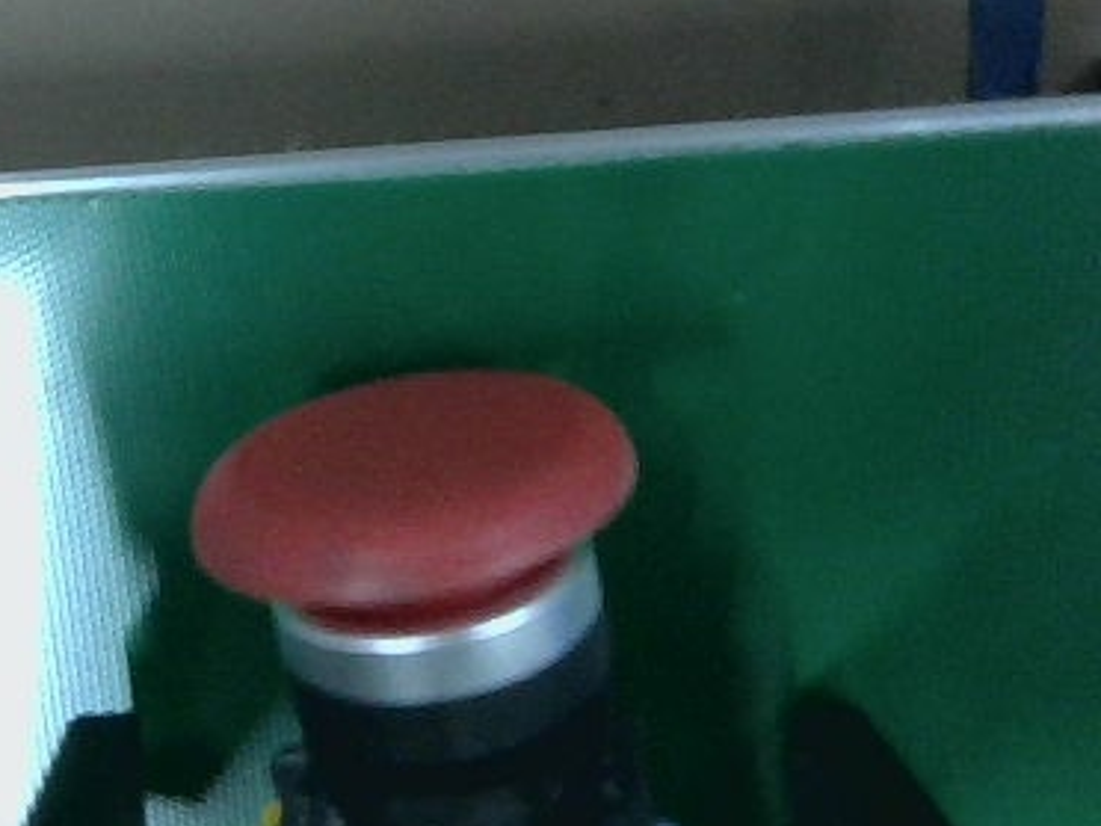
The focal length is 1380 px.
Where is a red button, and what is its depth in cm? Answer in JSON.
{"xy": [412, 501], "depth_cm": 11.9}
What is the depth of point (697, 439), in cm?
13.9
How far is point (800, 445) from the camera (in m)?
0.138
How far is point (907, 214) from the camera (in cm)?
13.3
